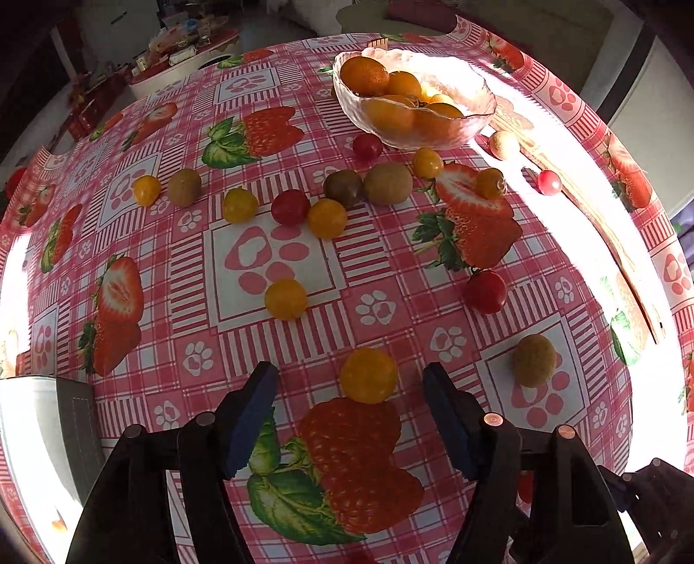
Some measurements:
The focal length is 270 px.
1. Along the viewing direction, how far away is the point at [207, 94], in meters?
0.212 meters
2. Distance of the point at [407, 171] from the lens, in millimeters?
136 millimeters
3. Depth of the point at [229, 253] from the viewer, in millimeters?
141 millimeters
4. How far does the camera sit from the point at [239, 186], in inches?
6.2 inches
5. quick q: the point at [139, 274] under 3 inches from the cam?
no
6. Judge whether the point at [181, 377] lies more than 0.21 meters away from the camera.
no
